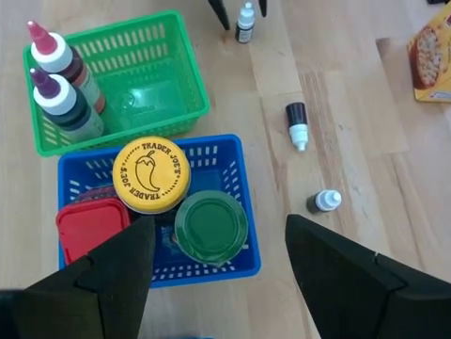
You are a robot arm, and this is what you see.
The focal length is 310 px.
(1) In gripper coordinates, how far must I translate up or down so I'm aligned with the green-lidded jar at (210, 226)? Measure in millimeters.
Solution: down 37 mm
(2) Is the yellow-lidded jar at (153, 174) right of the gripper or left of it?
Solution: left
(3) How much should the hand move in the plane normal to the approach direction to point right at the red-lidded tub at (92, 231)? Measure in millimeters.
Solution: left 74 mm; down 47 mm
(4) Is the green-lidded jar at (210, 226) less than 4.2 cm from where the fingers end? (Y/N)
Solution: N
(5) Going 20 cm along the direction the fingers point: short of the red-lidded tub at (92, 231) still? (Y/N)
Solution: N
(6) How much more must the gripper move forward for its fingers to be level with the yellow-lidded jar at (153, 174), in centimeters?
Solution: 8.2 cm
